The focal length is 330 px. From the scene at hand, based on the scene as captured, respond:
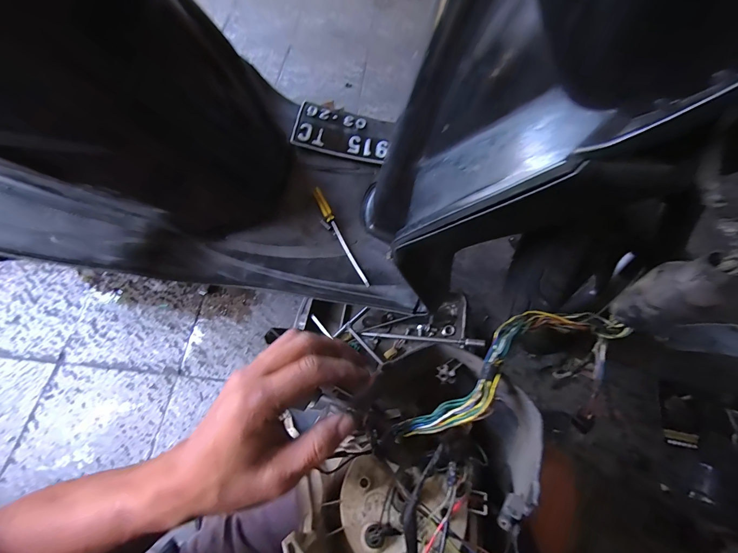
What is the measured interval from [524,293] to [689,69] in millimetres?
299

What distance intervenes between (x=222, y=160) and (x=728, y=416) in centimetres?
93.3

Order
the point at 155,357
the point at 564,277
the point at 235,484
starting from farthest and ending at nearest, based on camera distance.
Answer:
1. the point at 155,357
2. the point at 564,277
3. the point at 235,484

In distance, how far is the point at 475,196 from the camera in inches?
10.03

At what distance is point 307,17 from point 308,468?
1528mm

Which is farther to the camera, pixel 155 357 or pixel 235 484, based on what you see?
pixel 155 357

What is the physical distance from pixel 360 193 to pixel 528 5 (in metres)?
0.364

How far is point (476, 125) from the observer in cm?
28.5

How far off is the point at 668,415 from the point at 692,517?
0.513 feet

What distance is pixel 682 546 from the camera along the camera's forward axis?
53.2 cm

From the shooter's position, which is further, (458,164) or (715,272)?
(458,164)

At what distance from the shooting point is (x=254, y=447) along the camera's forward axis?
200mm

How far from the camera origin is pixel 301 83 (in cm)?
109.6

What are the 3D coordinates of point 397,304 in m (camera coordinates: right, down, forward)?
(0.042, 0.042, 0.489)

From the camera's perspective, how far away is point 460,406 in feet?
0.776

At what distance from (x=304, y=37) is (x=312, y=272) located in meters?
1.130

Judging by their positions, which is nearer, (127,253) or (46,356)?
(127,253)

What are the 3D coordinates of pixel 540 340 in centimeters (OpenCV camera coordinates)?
(30.0, 11.2, 57.5)

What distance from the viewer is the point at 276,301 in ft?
2.506

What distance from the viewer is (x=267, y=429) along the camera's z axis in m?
0.203

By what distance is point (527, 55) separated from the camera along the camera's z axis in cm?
23.1

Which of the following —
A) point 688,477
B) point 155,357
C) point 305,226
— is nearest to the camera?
point 305,226

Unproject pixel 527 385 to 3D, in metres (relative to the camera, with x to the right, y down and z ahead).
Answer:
(0.319, 0.220, 0.663)
